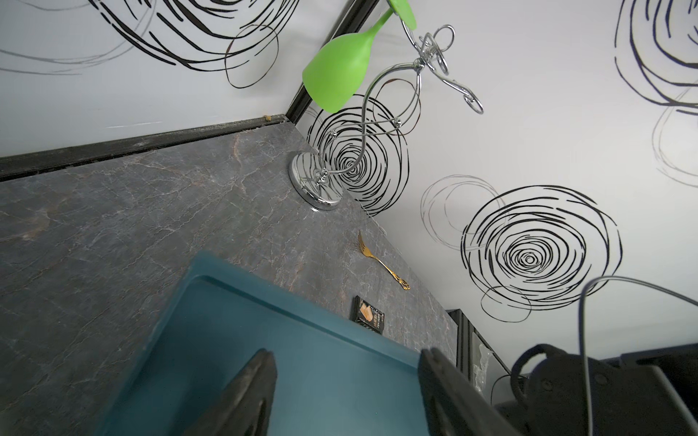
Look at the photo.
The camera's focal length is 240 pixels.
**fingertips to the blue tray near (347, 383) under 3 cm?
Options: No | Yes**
No

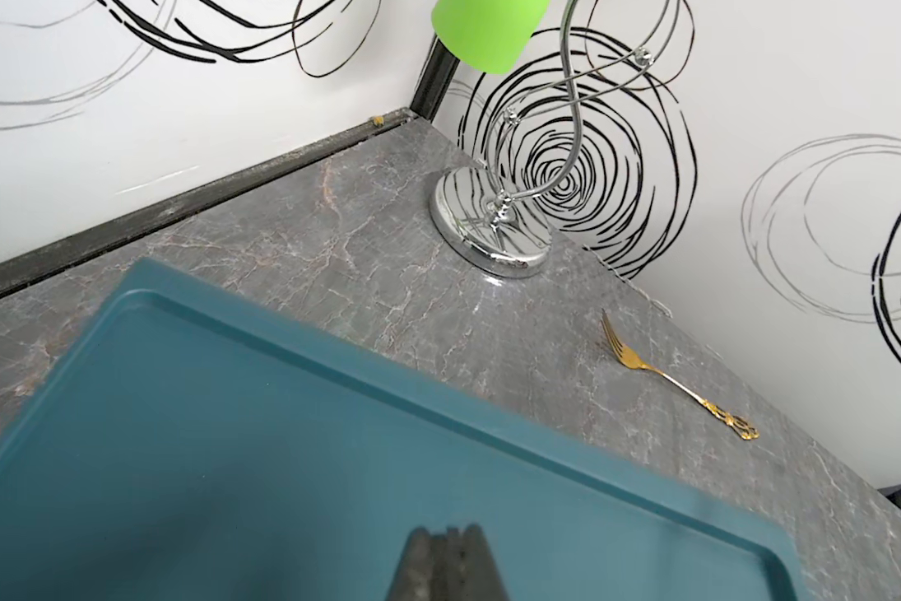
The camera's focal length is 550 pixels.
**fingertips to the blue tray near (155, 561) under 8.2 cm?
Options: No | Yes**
Yes

